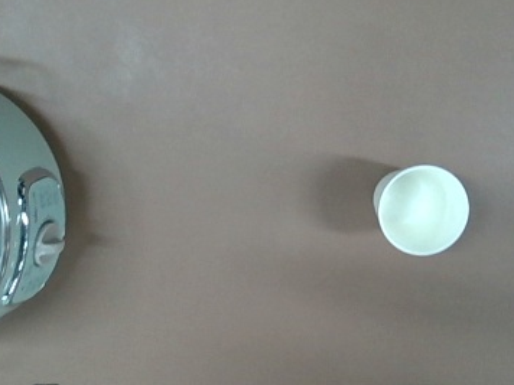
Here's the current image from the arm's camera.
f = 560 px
The real-world width of the cup at (419, 201) is close to 3 inches.
The range from the camera to the cup at (419, 201) is 19 inches.
